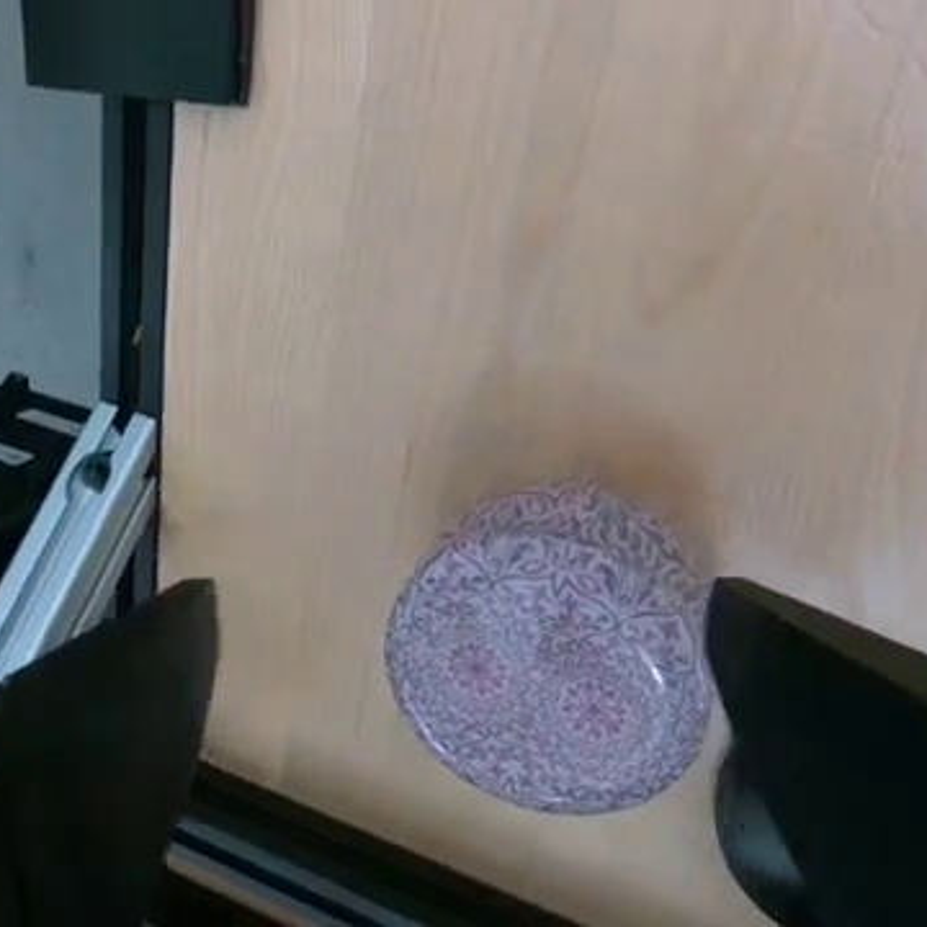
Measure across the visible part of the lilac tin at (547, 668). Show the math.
True span ≈ 6.1 cm
Opposite edges: (544, 488), (551, 812)
Span in the image = √((551 − 544)² + (812 − 488)²) = 324 px
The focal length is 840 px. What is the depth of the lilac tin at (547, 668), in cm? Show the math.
Depth = focal length × true span / span in the image = 840 × 6.1 / 324 = 15.8 cm
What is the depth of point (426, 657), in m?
0.16
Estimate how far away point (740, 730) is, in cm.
9.8
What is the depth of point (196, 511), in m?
0.22
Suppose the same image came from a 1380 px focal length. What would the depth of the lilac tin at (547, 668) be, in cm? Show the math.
Depth = focal length × true span / span in the image = 1380 × 6.1 / 324 = 26.0 cm
